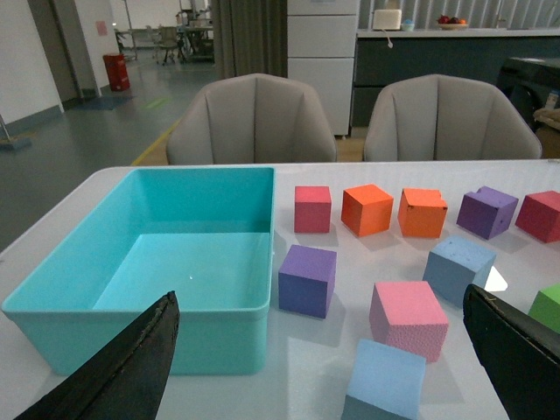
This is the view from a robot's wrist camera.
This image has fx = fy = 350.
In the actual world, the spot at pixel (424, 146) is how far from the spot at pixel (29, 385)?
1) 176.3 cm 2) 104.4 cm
2
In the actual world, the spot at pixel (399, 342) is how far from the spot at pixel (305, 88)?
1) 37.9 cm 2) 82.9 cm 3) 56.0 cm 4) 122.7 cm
2
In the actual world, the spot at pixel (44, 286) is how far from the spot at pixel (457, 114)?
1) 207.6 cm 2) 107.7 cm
2
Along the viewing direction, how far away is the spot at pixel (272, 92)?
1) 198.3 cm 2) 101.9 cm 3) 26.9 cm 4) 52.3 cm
2
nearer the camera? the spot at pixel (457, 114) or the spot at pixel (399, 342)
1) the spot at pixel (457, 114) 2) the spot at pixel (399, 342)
2
